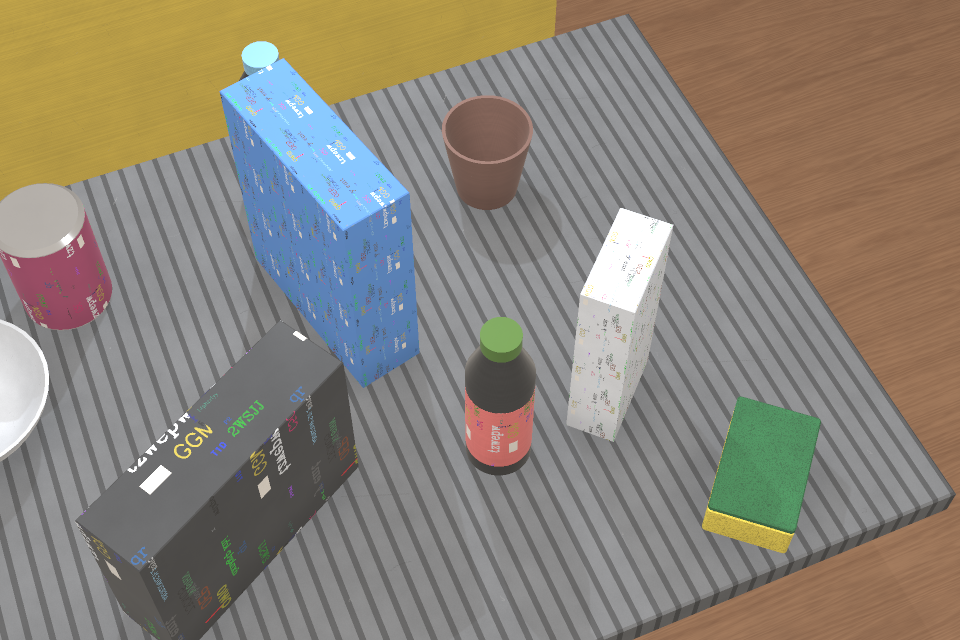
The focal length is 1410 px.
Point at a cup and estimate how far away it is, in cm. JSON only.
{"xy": [487, 140], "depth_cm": 125.3}
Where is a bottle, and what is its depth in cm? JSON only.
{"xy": [499, 399], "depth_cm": 100.5}
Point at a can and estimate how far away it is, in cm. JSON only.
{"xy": [53, 256], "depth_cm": 109.1}
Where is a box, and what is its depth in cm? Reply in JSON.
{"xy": [617, 322], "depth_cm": 98.2}
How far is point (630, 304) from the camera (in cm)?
96.7
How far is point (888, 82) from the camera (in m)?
2.283
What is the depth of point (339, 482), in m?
1.087
